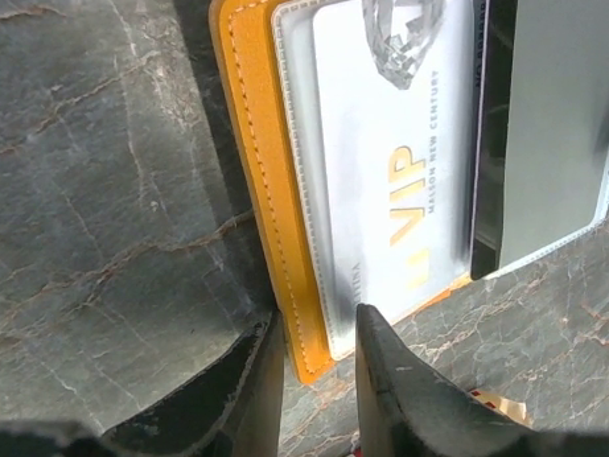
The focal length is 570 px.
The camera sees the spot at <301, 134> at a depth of 12.2 centimetres.
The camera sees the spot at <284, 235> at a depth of 13.2 centimetres.
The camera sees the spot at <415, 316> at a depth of 18.1 centimetres.
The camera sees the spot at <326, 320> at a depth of 14.9 centimetres.
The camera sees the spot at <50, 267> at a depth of 11.7 centimetres.
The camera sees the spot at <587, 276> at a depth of 22.5 centimetres.
